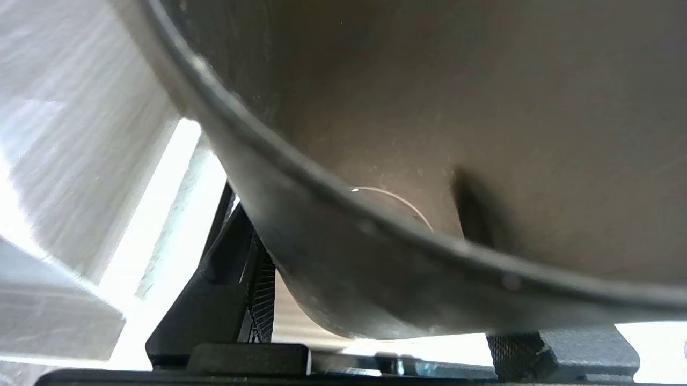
The distance from the camera to the spot at column 154, row 117 comes out to 0.222 m.
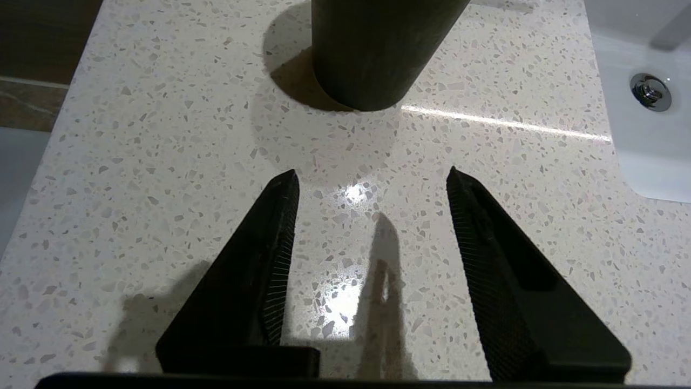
The distance from the camera to the spot at column 62, row 323 comes out to 0.144 m.
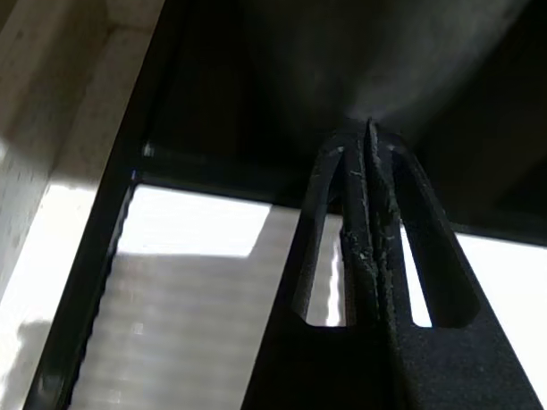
The distance from the camera to the spot at column 483, row 230 comes out to 0.158 m.
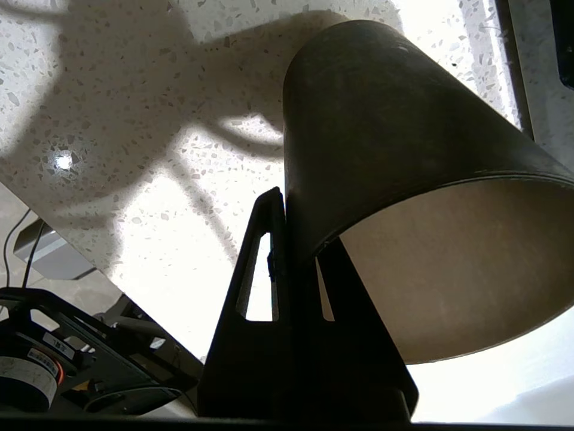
The distance from the camera to the spot at column 9, row 125 comes out to 0.194 m.
